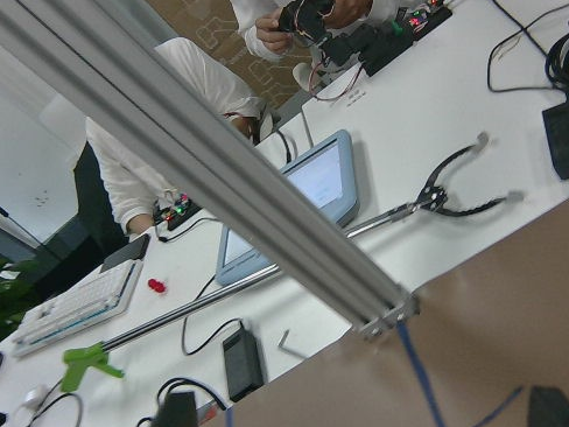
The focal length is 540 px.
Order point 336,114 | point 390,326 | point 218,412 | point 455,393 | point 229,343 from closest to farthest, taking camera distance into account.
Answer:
point 455,393
point 390,326
point 218,412
point 229,343
point 336,114

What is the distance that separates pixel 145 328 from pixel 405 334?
1.627 ft

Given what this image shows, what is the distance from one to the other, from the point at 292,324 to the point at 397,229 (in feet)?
0.671

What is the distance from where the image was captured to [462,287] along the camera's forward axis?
0.536m

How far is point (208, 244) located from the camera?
108.4 centimetres

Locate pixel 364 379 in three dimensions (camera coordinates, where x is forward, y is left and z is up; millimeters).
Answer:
(551, -81, -169)

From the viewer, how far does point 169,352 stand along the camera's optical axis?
953 mm

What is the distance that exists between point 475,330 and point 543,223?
127 mm

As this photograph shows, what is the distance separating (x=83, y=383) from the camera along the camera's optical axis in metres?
1.087

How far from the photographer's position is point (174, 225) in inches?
48.42

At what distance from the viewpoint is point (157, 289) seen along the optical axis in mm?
1084

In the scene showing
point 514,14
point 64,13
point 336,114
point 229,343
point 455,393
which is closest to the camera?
point 64,13

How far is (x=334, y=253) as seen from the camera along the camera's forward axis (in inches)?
19.32

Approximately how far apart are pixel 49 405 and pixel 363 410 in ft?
2.712

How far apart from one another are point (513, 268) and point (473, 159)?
271mm

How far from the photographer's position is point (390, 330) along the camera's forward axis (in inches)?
21.93

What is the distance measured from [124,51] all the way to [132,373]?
763 mm

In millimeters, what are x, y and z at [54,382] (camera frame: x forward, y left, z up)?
(1169, 480, -352)

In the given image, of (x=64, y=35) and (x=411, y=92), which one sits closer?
(x=64, y=35)

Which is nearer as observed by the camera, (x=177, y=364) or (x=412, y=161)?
(x=412, y=161)

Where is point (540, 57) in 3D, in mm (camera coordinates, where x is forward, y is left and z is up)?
(776, -378, 230)

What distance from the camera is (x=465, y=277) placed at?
1.773ft
